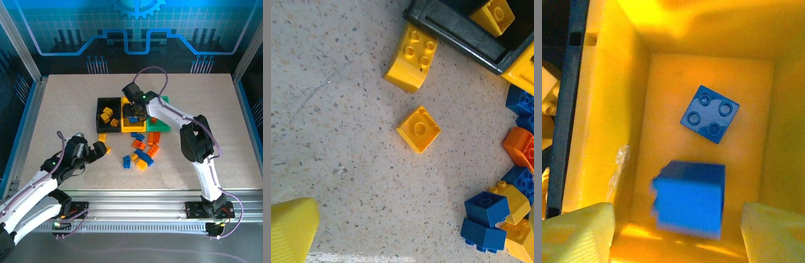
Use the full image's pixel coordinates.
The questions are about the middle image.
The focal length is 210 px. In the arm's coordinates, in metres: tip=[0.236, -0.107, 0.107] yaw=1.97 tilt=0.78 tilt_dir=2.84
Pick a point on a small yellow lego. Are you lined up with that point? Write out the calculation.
Small yellow lego: at (419, 129)
Spot straight below the gripper: (360, 181)
Offset right in the picture: about 0.049 m
Offset up in the picture: about 0.046 m
Picture right, in the arm's axes = (cos(yaw), sin(yaw)) = (cos(1.97), sin(1.97)) = (-0.389, 0.921)
Picture up, in the arm's axes = (-sin(yaw), cos(yaw)) = (-0.921, -0.389)
Move = offset right * picture right + offset up * picture up = 0.049 * (-0.389, 0.921) + 0.046 * (-0.921, -0.389) = (-0.061, 0.027) m
Target = tip + move = (0.236, -0.107) + (-0.061, 0.027) = (0.175, -0.080) m
Length of the move = sqrt((-0.061)^2 + 0.027^2) = 0.067 m
Lined up (within 0.02 m)? 0.067 >= 0.02, so no
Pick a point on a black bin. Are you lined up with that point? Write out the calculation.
Black bin: at (464, 41)
Spot straight below the gripper: (360, 181)
Offset right in the picture: about 0.084 m
Offset up in the picture: about 0.129 m
Picture right, in the arm's axes = (cos(yaw), sin(yaw)) = (cos(1.97), sin(1.97)) = (-0.389, 0.921)
Picture up, in the arm's axes = (-sin(yaw), cos(yaw)) = (-0.921, -0.389)
Move = offset right * picture right + offset up * picture up = 0.084 * (-0.389, 0.921) + 0.129 * (-0.921, -0.389) = (-0.151, 0.027) m
Target = tip + move = (0.236, -0.107) + (-0.151, 0.027) = (0.085, -0.080) m
Length of the move = sqrt((-0.151)^2 + 0.027^2) = 0.153 m
Lined up (within 0.02 m)? 0.153 >= 0.02, so no
